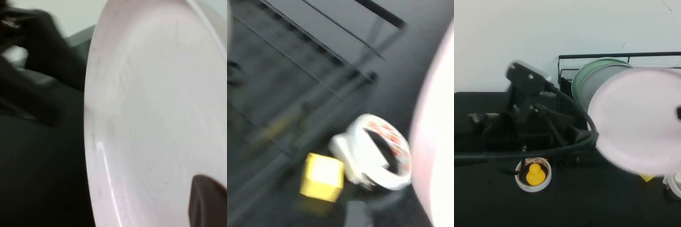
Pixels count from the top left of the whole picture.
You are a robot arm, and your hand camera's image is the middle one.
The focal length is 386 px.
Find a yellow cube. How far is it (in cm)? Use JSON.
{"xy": [322, 177], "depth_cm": 46.4}
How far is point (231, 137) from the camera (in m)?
0.513
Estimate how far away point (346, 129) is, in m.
0.563
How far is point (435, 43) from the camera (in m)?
0.766
